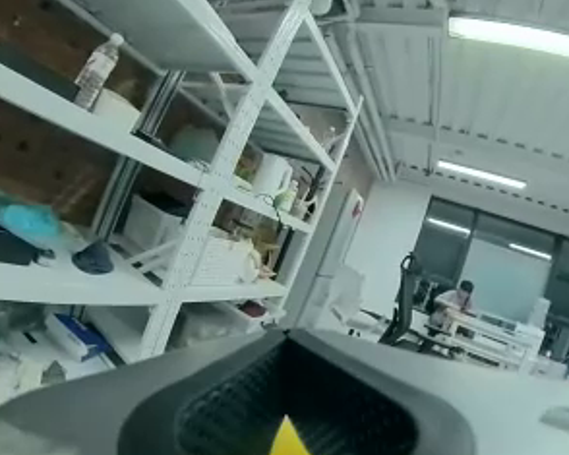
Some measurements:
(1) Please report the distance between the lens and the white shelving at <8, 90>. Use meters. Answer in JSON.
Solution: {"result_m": 0.38}
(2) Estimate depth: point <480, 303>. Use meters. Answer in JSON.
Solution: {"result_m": 4.57}
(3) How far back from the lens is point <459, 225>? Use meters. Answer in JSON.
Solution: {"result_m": 4.88}
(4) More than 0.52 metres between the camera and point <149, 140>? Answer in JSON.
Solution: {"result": true}
